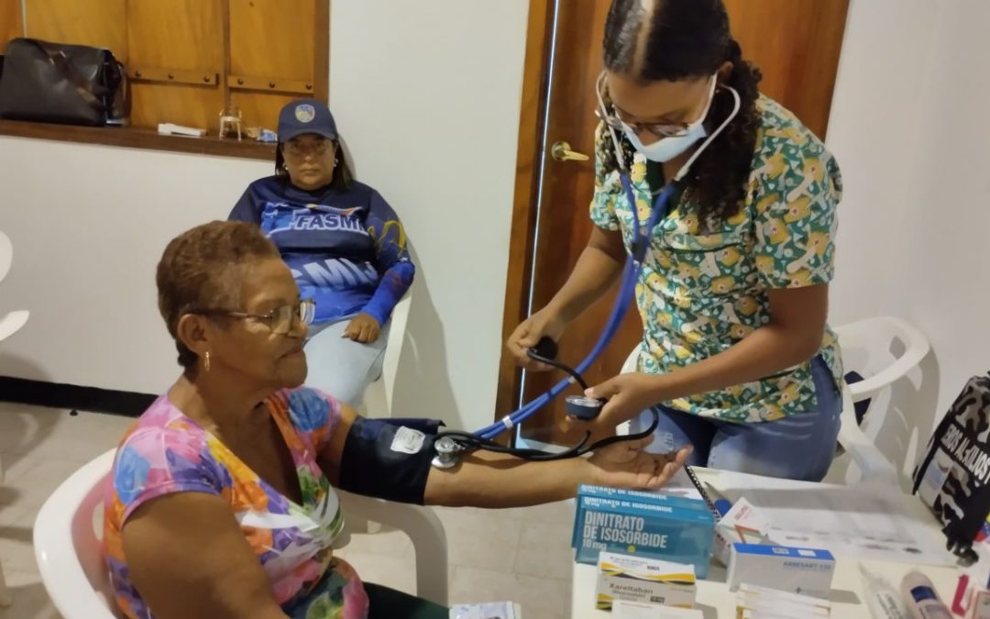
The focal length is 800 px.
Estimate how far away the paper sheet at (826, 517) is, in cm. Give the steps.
Opposite edges: (716, 528), (951, 553)
Physical size ≈ 34.6 cm
Size in pixels = √((951 - 716)² + (553 - 528)²) = 236 px
Depth = focal length · physical size / size in pixels = 800 · 34.6 / 236 = 117.3 cm
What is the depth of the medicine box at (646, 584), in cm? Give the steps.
Opposite edges: (596, 580), (696, 580)
Physical size ≈ 11.8 cm
Size in pixels = 696 - 596 = 100 px
Depth = focal length · physical size / size in pixels = 800 · 11.8 / 100 = 94.4 cm
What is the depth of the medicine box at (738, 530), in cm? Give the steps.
Opposite edges: (713, 554), (767, 522)
Physical size ≈ 8.5 cm
Size in pixels = √((767 - 713)² + (554 - 522)²) = 63 px
Depth = focal length · physical size / size in pixels = 800 · 8.5 / 63 = 107.9 cm
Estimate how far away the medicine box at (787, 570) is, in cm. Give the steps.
Opposite edges: (728, 566), (833, 574)
Physical size ≈ 13.0 cm
Size in pixels = √((833 - 728)² + (574 - 566)²) = 105 px
Depth = focal length · physical size / size in pixels = 800 · 13.0 / 105 = 99.0 cm
